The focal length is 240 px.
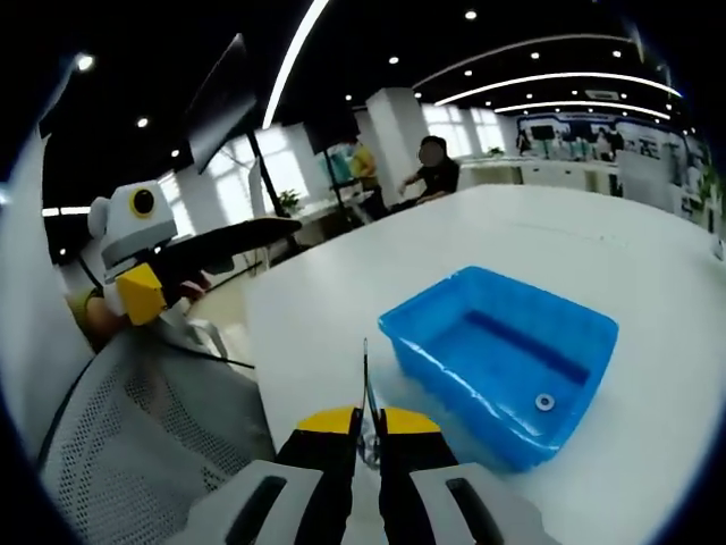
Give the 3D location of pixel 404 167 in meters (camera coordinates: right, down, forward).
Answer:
(0.657, -2.159, 3.712)

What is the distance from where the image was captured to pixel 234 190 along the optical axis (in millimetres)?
3385

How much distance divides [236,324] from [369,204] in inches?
71.72

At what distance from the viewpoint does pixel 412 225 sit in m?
0.641

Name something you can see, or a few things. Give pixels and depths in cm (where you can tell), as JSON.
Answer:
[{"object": "container", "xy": [499, 342], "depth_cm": 19.7}, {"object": "tweezers", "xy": [366, 384]}]

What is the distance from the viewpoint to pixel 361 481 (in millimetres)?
127

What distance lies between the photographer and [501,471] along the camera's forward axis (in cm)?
10.2

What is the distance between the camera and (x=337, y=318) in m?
0.327

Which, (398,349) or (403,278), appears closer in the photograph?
(398,349)

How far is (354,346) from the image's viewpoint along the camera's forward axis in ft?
0.860

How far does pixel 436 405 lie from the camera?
0.550ft

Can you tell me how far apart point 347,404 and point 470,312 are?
6.14 inches

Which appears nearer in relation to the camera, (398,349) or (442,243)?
(398,349)

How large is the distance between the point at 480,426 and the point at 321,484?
0.378ft

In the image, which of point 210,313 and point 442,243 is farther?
point 210,313

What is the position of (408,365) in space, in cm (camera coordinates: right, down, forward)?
(3.6, 6.1, 19.3)

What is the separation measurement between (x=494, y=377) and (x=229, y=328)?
2.487 metres

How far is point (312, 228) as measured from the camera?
2713 millimetres
